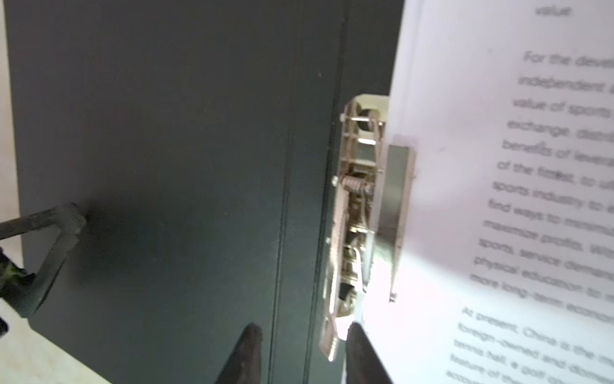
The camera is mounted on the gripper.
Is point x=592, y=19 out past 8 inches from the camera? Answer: no
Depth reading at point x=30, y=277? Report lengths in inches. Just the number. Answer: 8.4
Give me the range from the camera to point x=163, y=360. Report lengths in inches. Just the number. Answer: 8.0
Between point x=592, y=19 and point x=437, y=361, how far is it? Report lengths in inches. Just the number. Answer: 4.8
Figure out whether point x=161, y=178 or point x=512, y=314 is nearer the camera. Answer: point x=512, y=314
